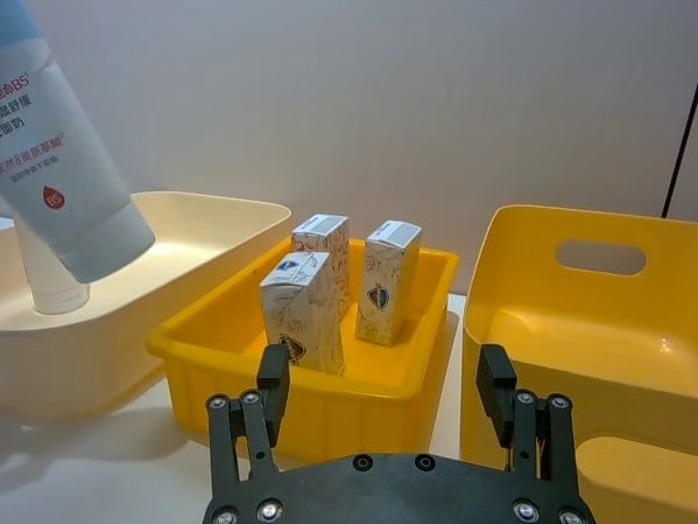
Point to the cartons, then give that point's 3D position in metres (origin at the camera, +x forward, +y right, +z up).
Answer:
[302,308], at (0.299, -0.030, -0.030)

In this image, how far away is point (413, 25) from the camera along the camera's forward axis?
453 millimetres

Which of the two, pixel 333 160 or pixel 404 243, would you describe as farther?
pixel 333 160

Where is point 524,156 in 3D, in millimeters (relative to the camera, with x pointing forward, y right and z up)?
(457, 177, 105)

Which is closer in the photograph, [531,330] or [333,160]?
[531,330]

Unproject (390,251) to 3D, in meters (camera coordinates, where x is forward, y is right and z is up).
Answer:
(0.379, 0.035, 0.009)

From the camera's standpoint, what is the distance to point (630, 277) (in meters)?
0.430

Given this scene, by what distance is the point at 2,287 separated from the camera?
478mm

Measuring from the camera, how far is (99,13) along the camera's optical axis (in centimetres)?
58.3

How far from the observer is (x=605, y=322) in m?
0.448

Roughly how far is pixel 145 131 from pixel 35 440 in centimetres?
44.0

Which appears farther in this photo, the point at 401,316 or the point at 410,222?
the point at 410,222

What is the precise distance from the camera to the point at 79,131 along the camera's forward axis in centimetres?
23.0

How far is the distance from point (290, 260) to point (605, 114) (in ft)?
1.060

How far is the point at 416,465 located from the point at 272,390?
5.5cm

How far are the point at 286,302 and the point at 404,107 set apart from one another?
0.927 feet

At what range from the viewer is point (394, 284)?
388 millimetres

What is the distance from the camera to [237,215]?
1.966 feet
